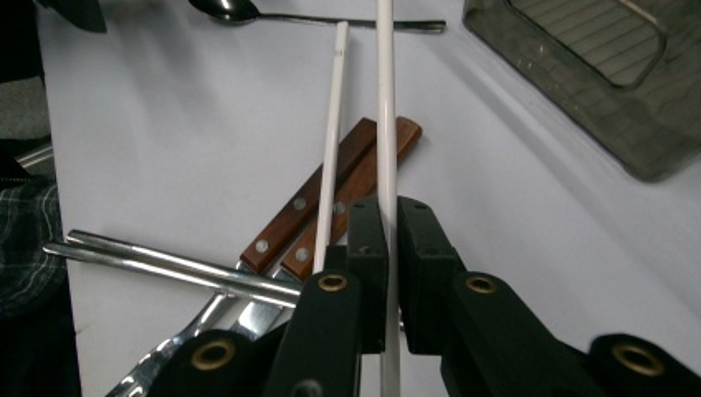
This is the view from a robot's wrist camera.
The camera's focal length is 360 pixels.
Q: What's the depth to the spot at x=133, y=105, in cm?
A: 23.4 centimetres
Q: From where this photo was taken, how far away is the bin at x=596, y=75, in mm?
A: 161 millimetres
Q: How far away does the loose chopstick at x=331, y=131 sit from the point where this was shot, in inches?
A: 7.4 inches
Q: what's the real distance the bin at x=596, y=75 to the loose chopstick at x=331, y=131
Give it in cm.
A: 12.6 centimetres
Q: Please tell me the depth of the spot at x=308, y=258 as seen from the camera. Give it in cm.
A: 15.9 centimetres
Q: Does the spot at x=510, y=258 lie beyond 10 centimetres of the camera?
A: yes
